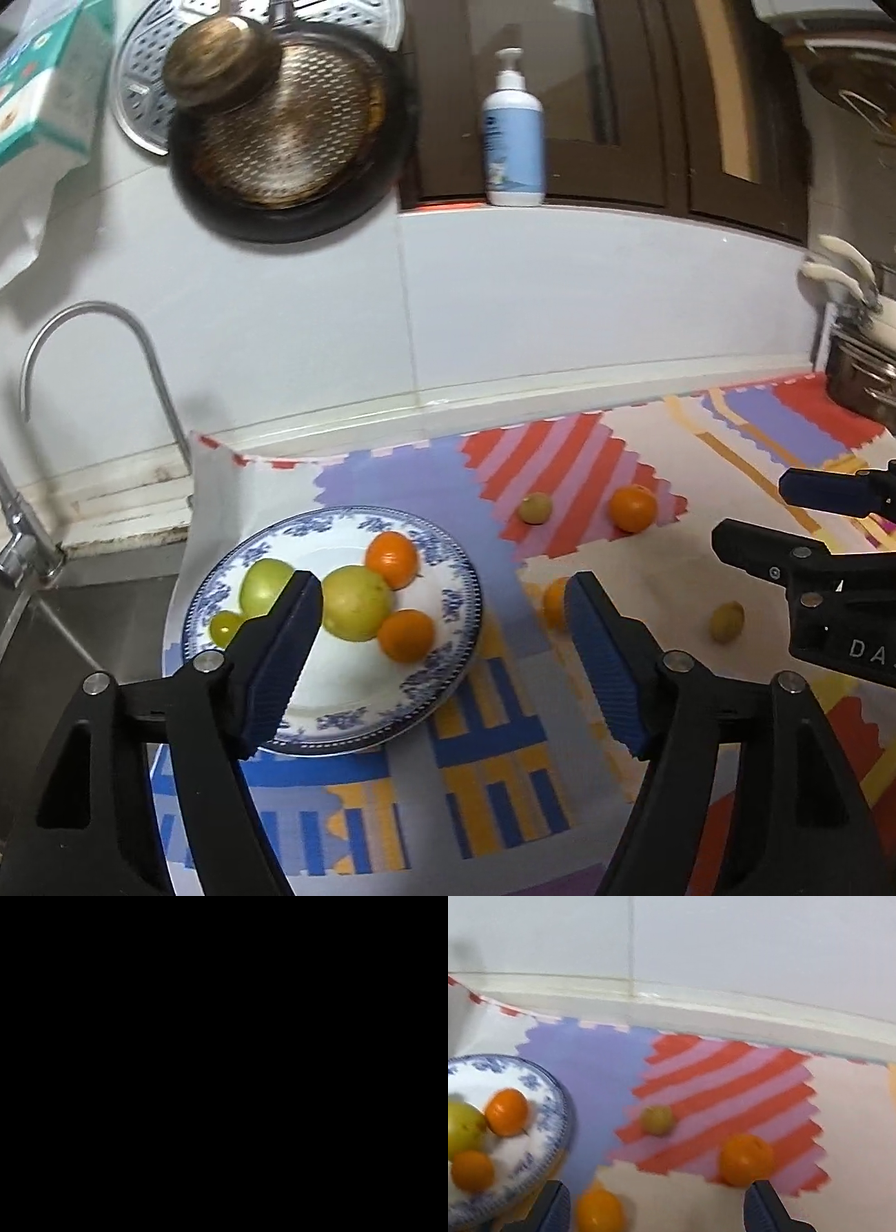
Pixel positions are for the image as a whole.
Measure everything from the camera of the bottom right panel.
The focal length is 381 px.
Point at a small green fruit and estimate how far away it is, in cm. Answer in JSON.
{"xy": [656, 1119], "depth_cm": 31.2}
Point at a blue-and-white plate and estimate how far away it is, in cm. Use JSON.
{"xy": [553, 1111], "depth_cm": 32.5}
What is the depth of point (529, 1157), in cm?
28.6
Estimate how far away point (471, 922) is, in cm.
41.4
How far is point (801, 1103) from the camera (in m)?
0.359
